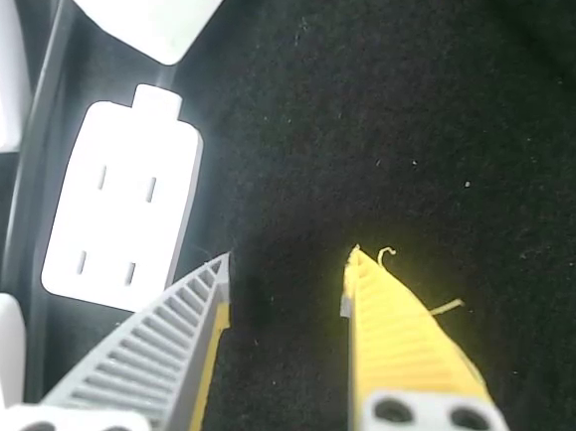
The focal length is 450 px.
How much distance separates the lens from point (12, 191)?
12.0 cm

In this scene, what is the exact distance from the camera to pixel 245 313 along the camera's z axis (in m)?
0.136

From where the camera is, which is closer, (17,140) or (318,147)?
(17,140)

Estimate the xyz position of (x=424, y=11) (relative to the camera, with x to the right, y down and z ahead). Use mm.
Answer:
(40, -60, 133)

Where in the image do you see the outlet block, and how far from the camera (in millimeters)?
[122, 207], 108 millimeters

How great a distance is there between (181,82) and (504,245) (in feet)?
0.354

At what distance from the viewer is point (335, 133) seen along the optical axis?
0.438 ft

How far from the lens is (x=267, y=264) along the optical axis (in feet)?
0.443

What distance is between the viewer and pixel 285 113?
0.132 meters

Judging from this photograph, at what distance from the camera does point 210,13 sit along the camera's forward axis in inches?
4.21

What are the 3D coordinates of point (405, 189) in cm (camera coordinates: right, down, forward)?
(3.5, -0.8, 13.7)

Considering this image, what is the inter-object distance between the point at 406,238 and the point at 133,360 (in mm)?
86

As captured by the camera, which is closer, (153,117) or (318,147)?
(153,117)

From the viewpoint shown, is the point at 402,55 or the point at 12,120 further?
the point at 402,55

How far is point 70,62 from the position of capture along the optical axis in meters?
0.116

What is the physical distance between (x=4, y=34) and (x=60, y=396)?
0.085 metres

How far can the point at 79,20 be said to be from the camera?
0.115m

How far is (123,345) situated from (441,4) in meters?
0.125
